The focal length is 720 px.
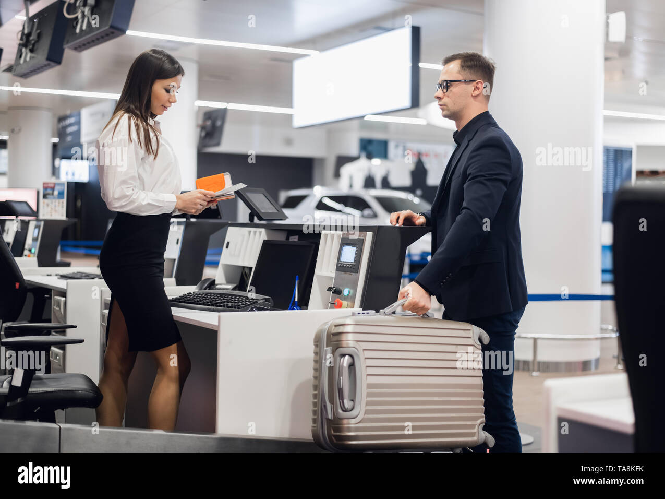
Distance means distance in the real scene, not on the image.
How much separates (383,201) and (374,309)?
31.1ft

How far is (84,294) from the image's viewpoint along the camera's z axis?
3.49 metres

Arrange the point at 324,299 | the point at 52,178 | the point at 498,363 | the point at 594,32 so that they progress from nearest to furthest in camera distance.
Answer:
the point at 498,363
the point at 324,299
the point at 594,32
the point at 52,178

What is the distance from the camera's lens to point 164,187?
8.11 feet

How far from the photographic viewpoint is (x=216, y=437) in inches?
82.9

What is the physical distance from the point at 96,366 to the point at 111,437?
5.29 feet

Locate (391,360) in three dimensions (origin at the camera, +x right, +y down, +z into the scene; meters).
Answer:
(0.17, 0.31, 2.02)

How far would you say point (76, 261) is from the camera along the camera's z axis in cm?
1599

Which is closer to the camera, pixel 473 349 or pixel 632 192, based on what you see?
pixel 632 192

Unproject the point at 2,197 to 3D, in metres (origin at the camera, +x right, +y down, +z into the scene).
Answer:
(-6.04, -0.96, 13.15)

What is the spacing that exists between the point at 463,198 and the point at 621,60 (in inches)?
330

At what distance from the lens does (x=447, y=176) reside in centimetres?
248

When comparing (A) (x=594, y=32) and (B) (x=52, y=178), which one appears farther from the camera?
(B) (x=52, y=178)

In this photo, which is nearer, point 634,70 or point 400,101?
point 400,101

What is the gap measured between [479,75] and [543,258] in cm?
288

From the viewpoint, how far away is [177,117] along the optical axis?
9.10m

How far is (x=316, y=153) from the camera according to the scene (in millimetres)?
18968

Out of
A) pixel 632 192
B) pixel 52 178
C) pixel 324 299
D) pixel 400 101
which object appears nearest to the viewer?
pixel 632 192

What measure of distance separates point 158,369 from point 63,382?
319 millimetres

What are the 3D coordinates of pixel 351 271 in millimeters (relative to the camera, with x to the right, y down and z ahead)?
(69, 77, 2557)

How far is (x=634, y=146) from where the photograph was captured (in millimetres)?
9760

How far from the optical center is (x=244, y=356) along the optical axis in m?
2.17

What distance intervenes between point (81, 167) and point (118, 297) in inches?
634
